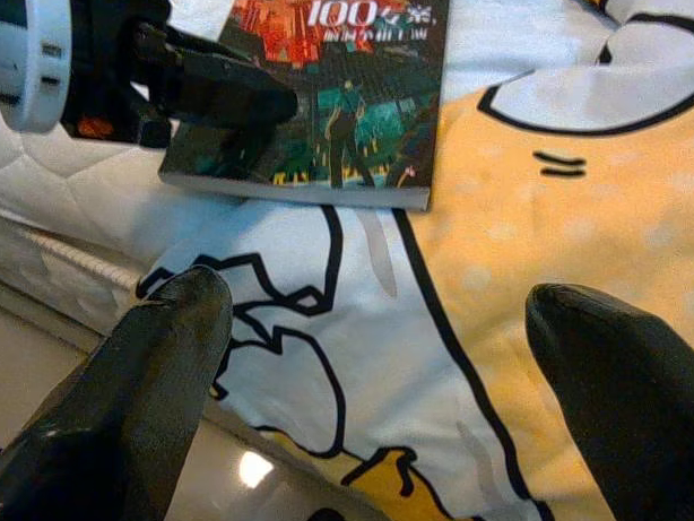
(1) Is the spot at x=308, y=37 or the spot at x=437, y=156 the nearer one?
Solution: The spot at x=437, y=156.
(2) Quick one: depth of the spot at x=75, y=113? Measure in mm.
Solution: ~169 mm.
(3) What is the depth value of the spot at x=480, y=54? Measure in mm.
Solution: ~272 mm.
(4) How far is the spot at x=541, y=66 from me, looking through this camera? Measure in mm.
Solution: ~264 mm.
